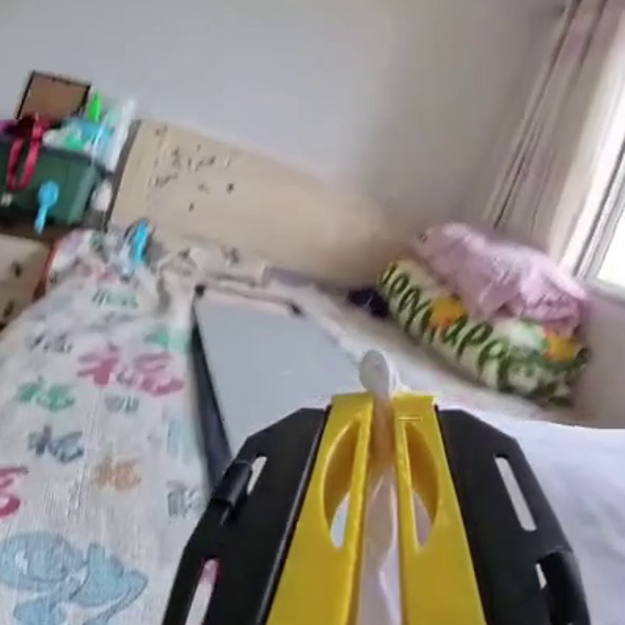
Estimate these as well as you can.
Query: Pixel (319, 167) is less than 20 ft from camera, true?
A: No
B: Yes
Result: B
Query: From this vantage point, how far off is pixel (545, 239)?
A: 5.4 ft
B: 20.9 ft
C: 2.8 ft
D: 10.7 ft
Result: D
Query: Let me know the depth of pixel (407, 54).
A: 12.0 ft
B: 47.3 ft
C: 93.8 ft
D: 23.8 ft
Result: A
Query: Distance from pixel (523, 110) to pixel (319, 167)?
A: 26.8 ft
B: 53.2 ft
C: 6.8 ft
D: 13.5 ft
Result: C
